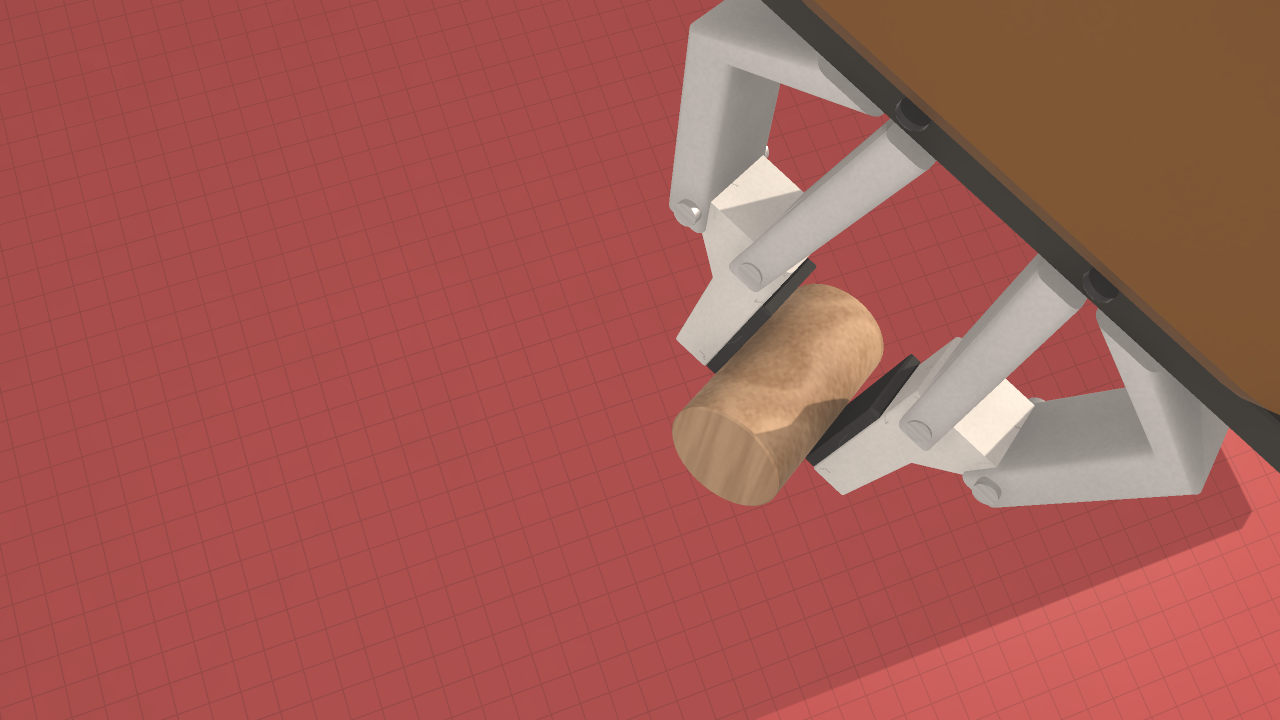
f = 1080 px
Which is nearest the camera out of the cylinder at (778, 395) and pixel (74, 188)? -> cylinder at (778, 395)
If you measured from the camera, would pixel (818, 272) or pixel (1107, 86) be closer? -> pixel (1107, 86)
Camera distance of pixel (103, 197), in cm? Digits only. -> 116.3
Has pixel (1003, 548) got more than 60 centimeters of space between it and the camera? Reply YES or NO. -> YES
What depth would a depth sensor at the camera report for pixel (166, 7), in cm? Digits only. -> 123.1
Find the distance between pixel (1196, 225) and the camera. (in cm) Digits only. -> 12.8
